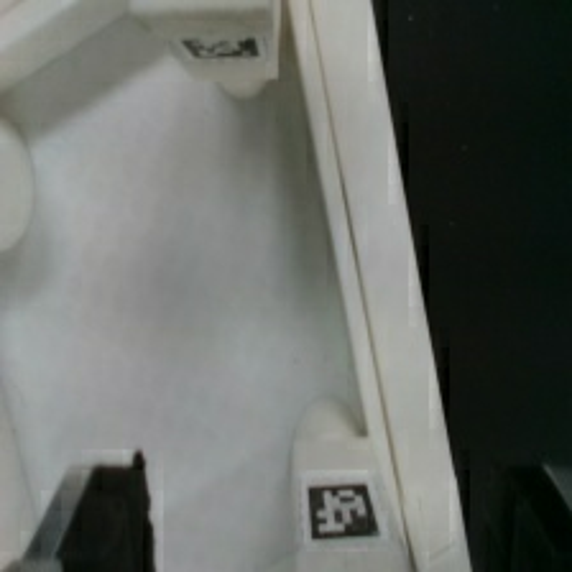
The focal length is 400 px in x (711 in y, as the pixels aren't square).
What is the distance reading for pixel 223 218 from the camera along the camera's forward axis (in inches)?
6.93

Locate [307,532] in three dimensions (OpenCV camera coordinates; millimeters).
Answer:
(6, 44, 126)

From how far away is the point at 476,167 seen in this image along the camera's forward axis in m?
0.176

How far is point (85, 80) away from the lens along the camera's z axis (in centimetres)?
17.1

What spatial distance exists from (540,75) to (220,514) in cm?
17.8

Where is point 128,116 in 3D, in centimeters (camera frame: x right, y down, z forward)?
(-6.9, -4.0, 17.2)

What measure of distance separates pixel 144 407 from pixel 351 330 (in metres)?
0.096

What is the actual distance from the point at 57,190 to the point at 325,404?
128mm

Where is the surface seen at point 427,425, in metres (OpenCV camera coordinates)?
(0.054, 0.031, 0.157)

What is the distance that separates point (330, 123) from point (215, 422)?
0.092 m

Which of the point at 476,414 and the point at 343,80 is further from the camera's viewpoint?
the point at 476,414

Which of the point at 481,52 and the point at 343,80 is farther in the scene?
the point at 481,52

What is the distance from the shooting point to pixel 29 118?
17.3 centimetres

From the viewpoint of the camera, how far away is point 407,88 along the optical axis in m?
0.173

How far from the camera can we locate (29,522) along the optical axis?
0.187m

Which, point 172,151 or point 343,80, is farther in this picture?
point 172,151

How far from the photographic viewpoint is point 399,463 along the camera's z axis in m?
0.159

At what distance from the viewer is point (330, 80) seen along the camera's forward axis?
0.479ft

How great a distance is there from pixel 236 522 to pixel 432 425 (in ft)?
0.301

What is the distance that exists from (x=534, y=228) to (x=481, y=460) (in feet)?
0.207

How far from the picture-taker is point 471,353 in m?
0.182
